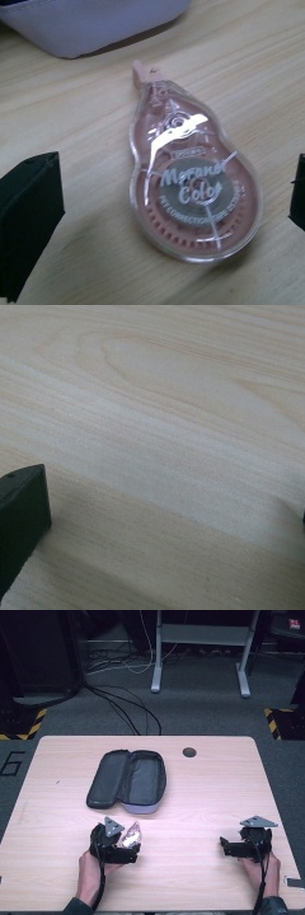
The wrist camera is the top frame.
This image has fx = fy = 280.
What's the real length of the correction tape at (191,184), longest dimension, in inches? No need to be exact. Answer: Best guess, 3 inches.
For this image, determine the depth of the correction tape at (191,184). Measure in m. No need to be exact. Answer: I'd estimate 0.11 meters.
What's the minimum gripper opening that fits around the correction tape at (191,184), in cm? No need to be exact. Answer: It's about 5 centimeters across.
